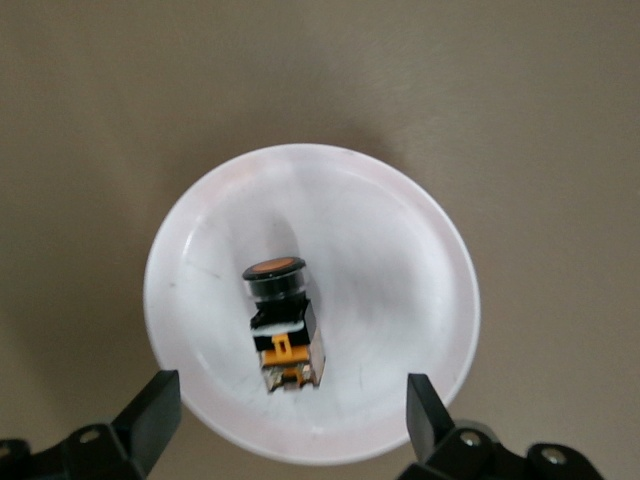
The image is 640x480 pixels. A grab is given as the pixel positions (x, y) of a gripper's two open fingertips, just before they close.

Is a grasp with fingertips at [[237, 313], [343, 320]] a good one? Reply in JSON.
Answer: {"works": true}

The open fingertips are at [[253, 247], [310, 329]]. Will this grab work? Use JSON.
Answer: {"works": false, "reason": "finger_hits_object"}

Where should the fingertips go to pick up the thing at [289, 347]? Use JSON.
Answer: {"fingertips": [[245, 322], [334, 312]]}

